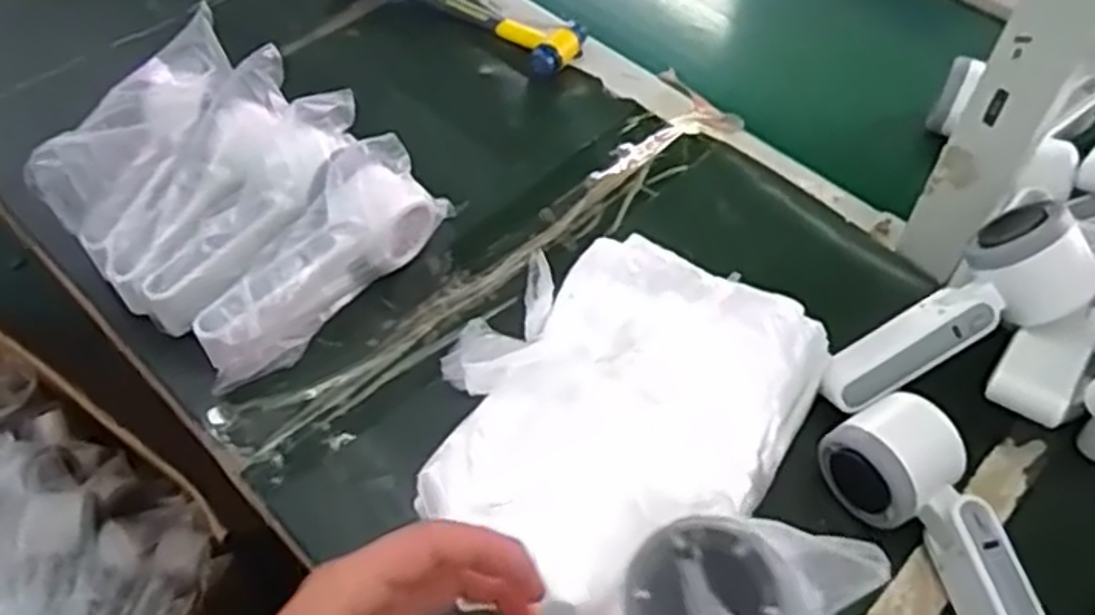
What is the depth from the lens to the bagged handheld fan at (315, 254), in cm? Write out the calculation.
Opposite edges: (219, 394), (444, 198)
True span across the line of sight ≈ 18.7 cm
Apparent span = √((444 − 219)² + (394 − 198)²) = 298 px
Focal length ≈ 890 px
Distance = focal length × true span ÷ apparent span = 890 × 18.7 ÷ 298 = 55.8 cm
